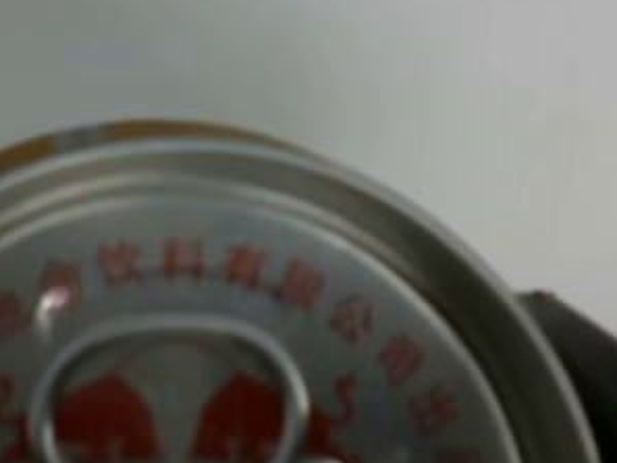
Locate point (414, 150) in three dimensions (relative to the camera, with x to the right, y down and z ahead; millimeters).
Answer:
(13, -10, 157)

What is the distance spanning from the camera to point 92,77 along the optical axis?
0.15 metres

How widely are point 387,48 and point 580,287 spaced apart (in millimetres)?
38

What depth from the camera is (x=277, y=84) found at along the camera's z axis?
15.5cm

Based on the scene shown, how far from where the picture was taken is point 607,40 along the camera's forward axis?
16.3cm

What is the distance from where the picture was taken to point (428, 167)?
0.16 m

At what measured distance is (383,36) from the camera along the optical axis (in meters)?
0.16

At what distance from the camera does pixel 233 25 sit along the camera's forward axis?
0.510ft

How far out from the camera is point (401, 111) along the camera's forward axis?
15.7 cm

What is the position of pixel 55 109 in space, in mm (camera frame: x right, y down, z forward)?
(-31, -15, 151)

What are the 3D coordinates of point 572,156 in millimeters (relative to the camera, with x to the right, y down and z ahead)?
(33, -9, 160)

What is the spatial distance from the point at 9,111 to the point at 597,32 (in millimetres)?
75

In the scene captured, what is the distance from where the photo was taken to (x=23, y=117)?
15.0 centimetres

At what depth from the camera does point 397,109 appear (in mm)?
157
